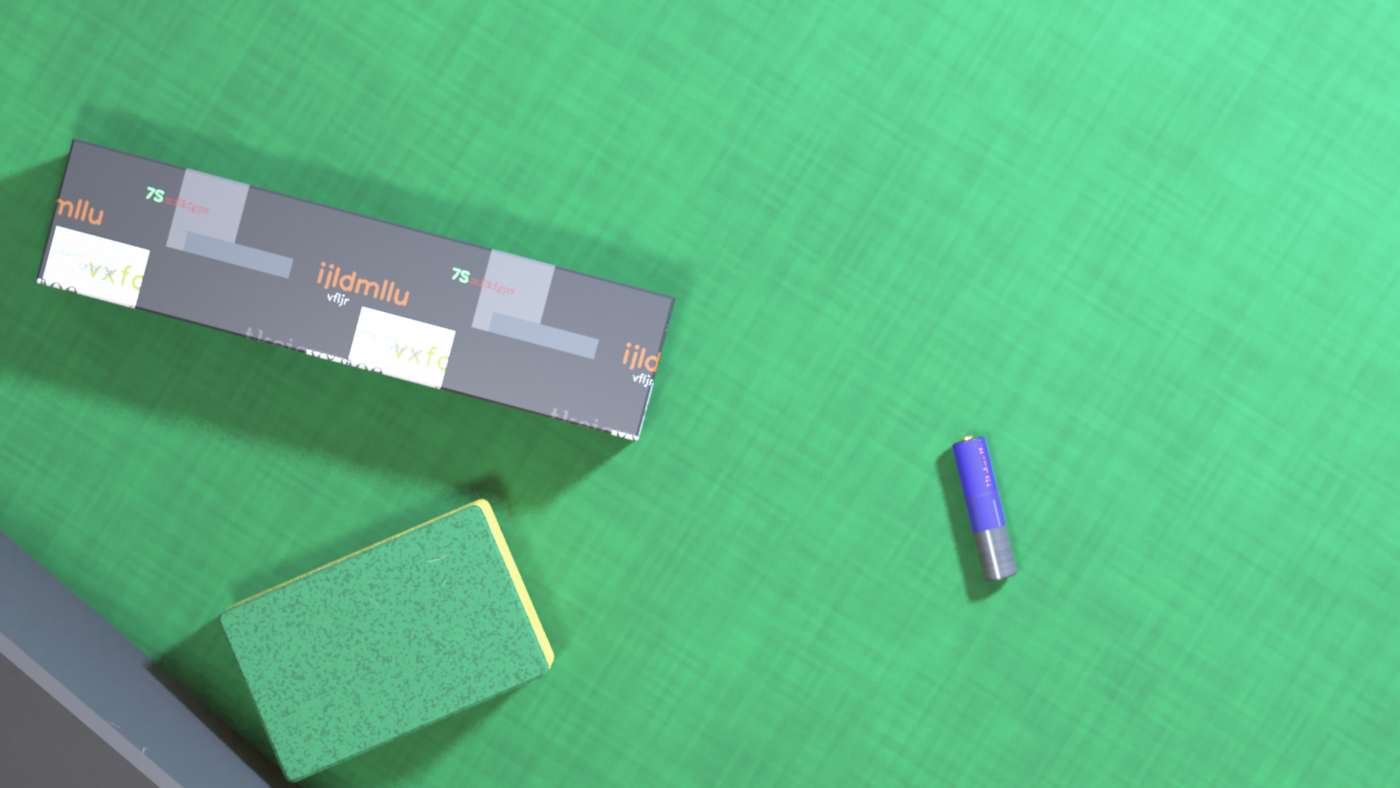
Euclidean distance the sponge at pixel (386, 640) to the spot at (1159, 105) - 29.1 centimeters
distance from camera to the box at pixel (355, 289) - 100.3 centimeters
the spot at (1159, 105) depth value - 103.6 centimeters
